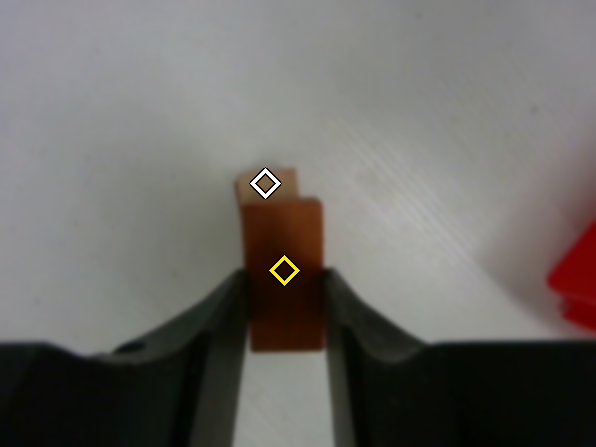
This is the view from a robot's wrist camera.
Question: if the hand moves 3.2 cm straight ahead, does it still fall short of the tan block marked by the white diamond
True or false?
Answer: True.

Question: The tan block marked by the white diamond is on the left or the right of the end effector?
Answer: Left.

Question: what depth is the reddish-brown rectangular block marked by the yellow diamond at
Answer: 13.9 cm.

